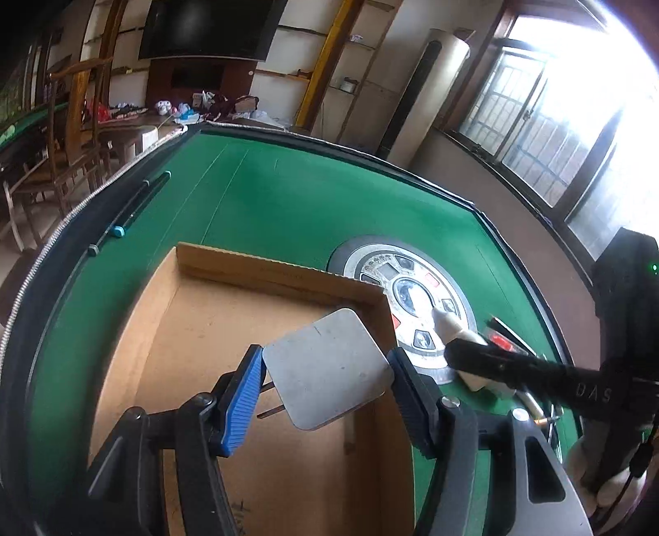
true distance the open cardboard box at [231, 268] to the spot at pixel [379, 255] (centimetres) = 20.4
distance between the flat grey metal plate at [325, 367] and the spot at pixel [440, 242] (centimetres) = 42.2
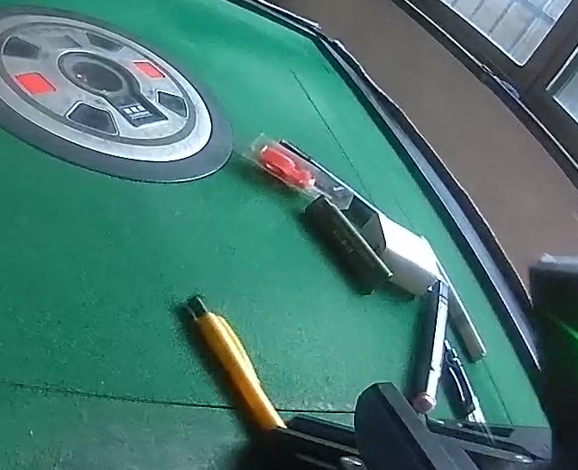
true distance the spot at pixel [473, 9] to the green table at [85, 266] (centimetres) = 183.9
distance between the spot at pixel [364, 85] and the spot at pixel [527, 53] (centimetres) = 102.9
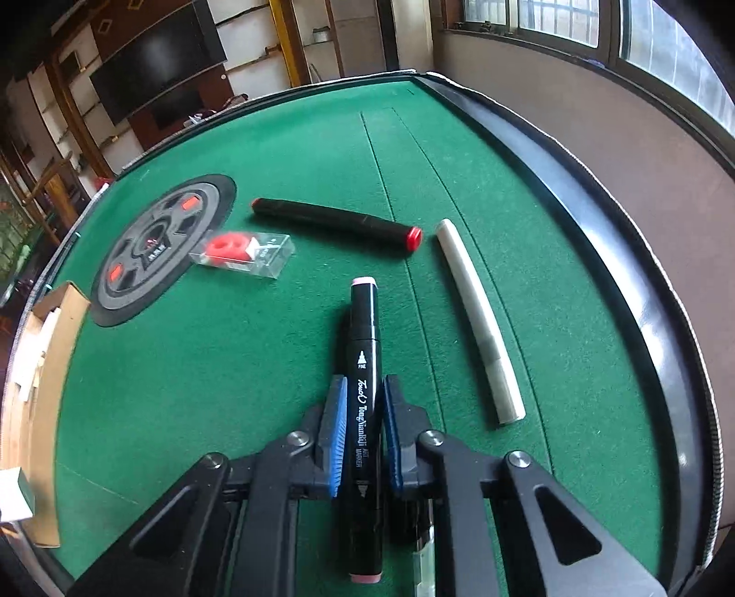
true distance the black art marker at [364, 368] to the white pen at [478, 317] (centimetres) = 6.6
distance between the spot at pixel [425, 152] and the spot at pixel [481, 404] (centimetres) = 24.6
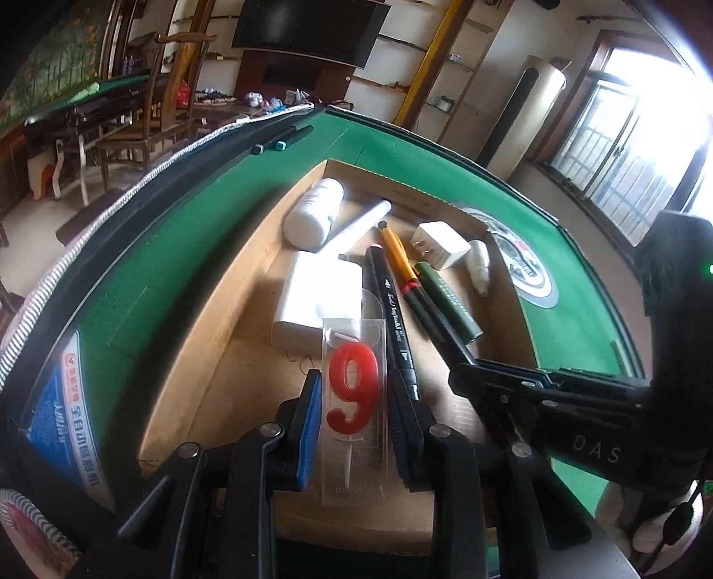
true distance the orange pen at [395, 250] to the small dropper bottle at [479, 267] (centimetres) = 9.1
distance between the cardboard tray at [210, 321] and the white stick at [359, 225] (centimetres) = 15.5
